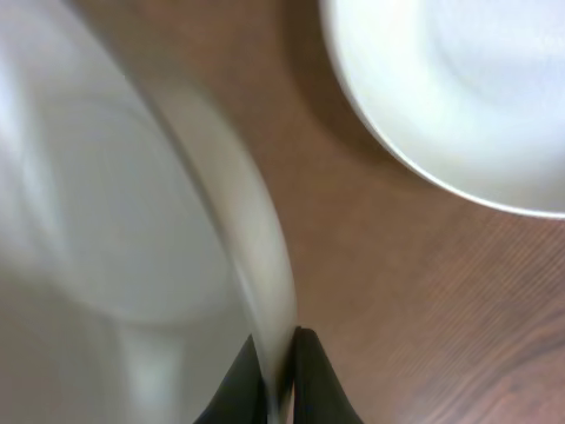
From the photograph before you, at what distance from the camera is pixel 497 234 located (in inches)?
8.58

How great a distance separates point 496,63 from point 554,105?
0.115ft

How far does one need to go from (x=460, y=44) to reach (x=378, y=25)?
4.6 centimetres

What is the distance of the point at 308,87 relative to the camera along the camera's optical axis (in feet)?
0.780

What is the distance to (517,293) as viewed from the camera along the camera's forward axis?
0.222 metres

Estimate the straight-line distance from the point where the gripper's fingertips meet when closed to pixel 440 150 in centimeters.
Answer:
14.0

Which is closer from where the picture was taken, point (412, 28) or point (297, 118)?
point (412, 28)

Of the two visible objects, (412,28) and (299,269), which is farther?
(299,269)

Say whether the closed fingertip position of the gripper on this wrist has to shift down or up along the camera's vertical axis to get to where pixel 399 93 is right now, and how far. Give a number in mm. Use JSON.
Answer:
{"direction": "up", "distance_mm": 94}

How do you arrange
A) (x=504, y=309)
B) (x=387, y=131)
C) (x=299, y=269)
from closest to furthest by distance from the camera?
(x=387, y=131)
(x=504, y=309)
(x=299, y=269)

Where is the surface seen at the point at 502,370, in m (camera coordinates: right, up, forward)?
(0.136, -0.098, 0.238)

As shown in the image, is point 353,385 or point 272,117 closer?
point 272,117

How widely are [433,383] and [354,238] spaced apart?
112mm

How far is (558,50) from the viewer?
7.25 inches

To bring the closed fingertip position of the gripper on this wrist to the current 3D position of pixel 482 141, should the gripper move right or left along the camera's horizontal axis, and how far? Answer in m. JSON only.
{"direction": "right", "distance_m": 0.105}

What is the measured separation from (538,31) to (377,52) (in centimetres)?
7.7

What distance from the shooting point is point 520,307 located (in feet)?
0.734

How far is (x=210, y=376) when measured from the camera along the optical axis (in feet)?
0.420

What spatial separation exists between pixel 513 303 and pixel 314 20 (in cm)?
20.2

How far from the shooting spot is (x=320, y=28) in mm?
225

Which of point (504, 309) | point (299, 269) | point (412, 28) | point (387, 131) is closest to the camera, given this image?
point (387, 131)

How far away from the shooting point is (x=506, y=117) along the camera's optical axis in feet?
0.647

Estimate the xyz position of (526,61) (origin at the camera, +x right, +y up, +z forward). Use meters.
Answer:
(0.120, 0.074, 0.190)

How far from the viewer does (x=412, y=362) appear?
10.25 inches

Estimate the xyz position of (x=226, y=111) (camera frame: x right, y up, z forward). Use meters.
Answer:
(-0.039, 0.070, 0.263)

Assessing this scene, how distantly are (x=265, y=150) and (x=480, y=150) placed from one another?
0.130 meters

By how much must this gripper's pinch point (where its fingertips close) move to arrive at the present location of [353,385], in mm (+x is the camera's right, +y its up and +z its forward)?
(55, -94, 189)
